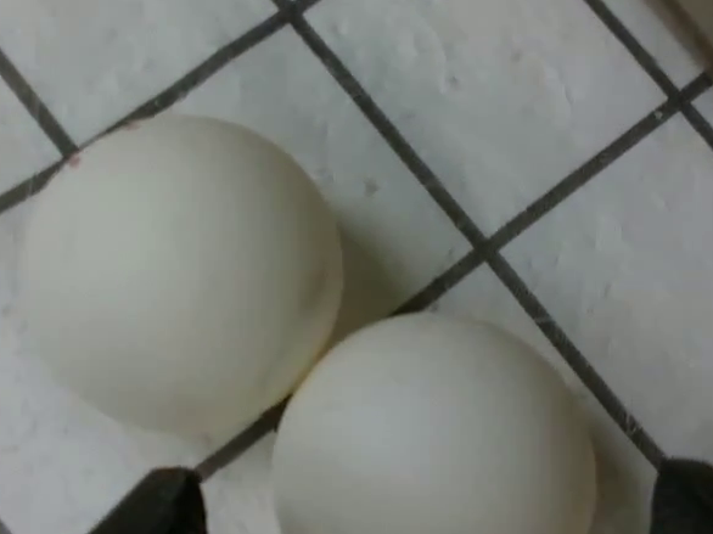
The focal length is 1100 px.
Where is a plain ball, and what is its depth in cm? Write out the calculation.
Pixel: (179, 260)
Opposite edges: (54, 178), (307, 367)
Span in pixels = √((307 - 54)² + (367 - 178)²) = 316 px
Real span ≈ 3.8 cm
Distance = focal length × real span / span in pixels = 1100 × 3.8 / 316 = 13.2 cm
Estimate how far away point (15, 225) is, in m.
0.159
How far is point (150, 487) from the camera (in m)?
0.111
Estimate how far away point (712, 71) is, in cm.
16.7
